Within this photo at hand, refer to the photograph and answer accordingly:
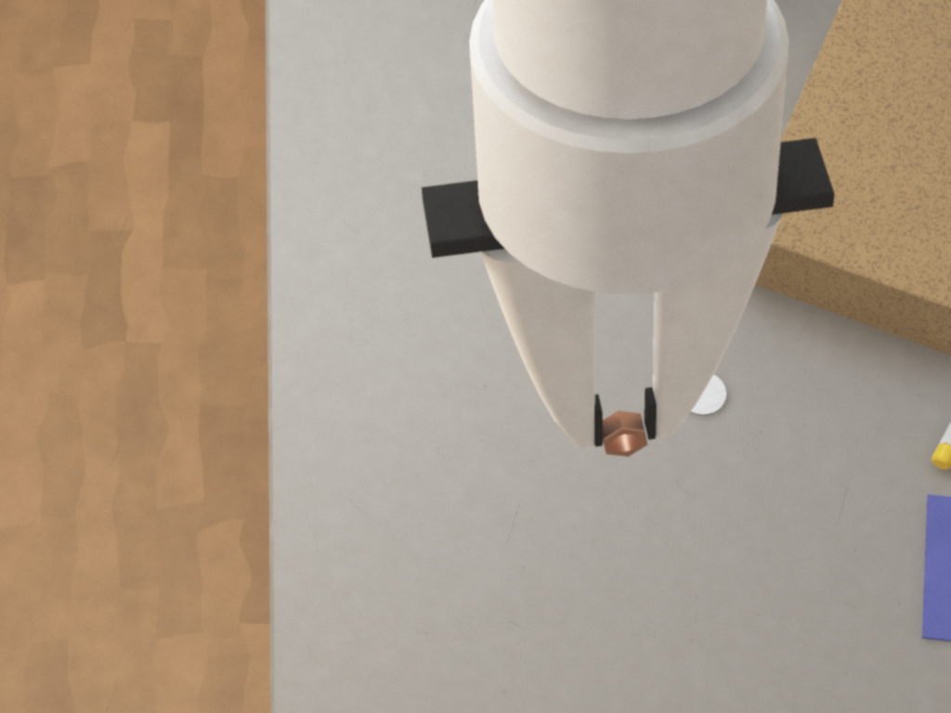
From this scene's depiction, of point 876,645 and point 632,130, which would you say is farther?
point 876,645

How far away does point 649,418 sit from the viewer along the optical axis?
0.647 meters

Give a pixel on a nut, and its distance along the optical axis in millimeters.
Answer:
[623,434], 652 millimeters

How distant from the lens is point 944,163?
1.034 meters

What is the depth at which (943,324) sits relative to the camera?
101.3 cm

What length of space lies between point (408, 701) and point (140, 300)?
39.14 inches

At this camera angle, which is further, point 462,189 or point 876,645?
point 876,645

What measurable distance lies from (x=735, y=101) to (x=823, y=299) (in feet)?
1.741

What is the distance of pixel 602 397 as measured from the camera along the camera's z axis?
1.027 m

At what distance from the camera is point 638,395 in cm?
102.7

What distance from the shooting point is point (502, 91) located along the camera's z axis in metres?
0.525

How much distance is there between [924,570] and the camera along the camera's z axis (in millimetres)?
983

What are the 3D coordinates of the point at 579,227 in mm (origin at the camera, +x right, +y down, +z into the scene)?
(25, -31, 535)

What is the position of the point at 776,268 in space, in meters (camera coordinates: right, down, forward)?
(0.142, -0.041, 1.032)

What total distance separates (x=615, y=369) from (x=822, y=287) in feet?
0.343

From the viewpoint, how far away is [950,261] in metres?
1.009

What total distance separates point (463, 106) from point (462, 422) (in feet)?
0.582

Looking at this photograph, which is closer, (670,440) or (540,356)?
(540,356)
